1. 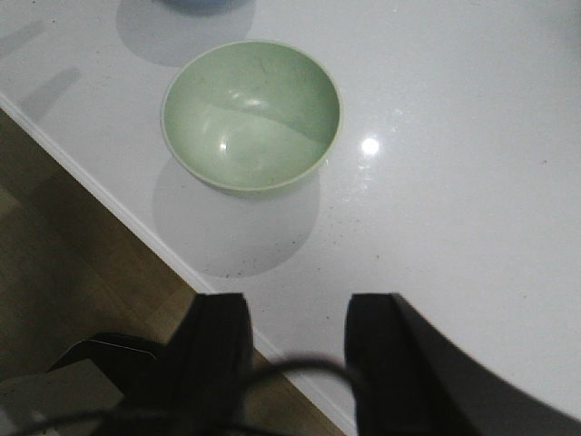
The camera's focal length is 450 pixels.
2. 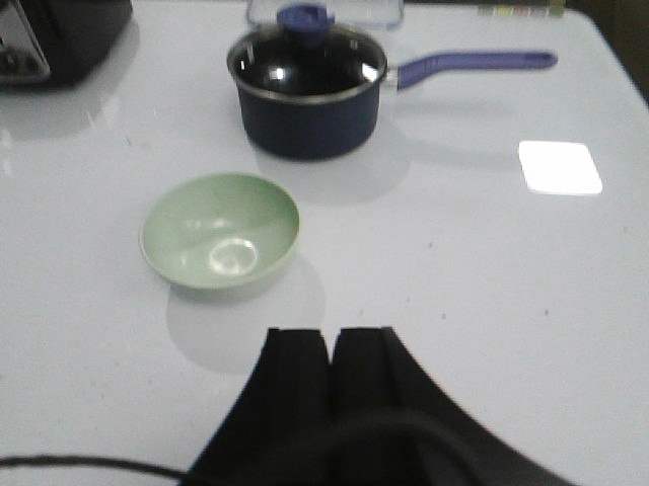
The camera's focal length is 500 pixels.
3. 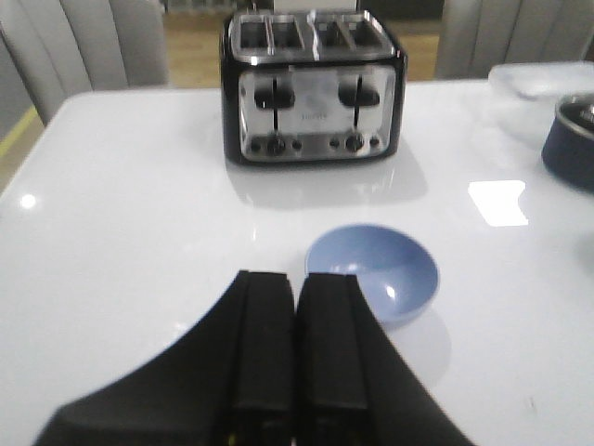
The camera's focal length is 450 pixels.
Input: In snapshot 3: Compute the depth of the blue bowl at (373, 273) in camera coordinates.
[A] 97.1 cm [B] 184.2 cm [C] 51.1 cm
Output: C
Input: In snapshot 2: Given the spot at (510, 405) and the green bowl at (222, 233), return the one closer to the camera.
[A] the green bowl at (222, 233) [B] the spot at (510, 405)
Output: B
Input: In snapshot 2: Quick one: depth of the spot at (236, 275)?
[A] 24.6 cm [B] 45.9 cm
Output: B
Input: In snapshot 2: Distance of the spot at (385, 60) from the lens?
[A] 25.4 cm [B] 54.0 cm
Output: B
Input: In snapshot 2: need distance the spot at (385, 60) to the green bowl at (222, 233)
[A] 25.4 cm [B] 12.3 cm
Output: A
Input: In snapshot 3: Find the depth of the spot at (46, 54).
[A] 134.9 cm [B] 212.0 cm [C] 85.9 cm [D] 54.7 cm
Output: A
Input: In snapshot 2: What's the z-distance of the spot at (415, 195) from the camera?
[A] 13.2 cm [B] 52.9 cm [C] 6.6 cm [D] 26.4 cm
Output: B
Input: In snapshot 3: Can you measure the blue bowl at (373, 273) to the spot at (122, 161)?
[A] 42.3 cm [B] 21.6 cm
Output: A
